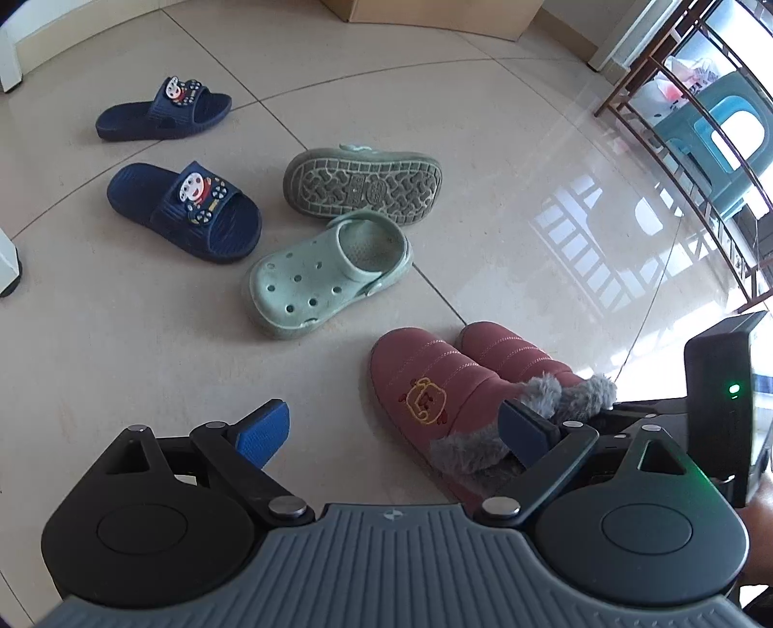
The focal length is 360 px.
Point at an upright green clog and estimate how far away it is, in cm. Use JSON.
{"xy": [328, 275], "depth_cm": 28.5}
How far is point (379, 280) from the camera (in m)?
0.307
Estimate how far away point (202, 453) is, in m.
0.078
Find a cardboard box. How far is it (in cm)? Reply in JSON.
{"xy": [434, 15], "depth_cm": 66.3}
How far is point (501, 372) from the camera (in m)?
0.291
